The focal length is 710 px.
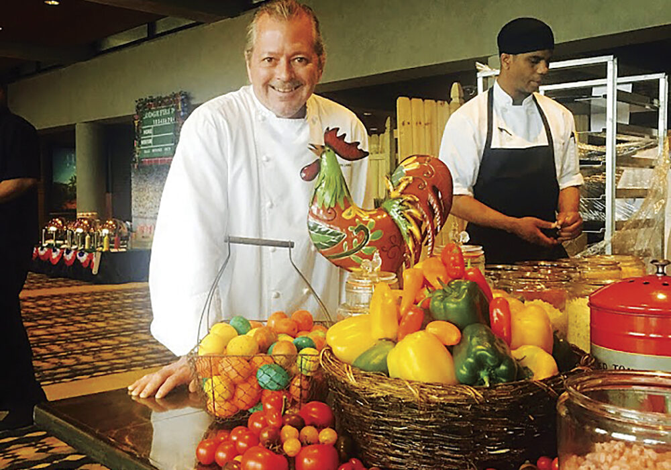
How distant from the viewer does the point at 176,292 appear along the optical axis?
1.71 metres

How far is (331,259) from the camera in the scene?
4.59 feet

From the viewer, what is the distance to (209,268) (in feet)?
5.81

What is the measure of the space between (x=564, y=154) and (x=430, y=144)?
7.78ft

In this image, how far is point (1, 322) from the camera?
3.38 meters

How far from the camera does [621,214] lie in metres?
4.20

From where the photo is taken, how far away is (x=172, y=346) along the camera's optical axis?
5.55ft

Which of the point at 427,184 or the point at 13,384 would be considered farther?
the point at 13,384

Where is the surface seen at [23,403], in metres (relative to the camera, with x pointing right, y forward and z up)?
(-1.49, 3.40, -0.81)

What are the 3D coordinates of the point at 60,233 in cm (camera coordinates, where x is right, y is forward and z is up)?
(-371, 962, 2)

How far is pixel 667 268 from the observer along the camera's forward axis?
2.83 m

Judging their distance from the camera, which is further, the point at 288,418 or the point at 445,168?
the point at 445,168

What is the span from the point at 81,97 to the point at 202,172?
398 inches

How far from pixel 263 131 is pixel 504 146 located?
1.26 m

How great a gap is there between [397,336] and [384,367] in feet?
0.20

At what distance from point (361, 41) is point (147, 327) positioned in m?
3.03

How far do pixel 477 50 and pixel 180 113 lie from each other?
4581 mm

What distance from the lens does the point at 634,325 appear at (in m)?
0.96

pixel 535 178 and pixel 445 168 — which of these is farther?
pixel 535 178

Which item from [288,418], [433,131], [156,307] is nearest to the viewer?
[288,418]

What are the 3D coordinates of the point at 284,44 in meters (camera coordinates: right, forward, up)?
(-0.13, 1.74, 0.47)

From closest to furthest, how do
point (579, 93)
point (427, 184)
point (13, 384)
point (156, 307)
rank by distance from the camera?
1. point (427, 184)
2. point (156, 307)
3. point (13, 384)
4. point (579, 93)

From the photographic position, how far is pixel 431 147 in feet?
17.0
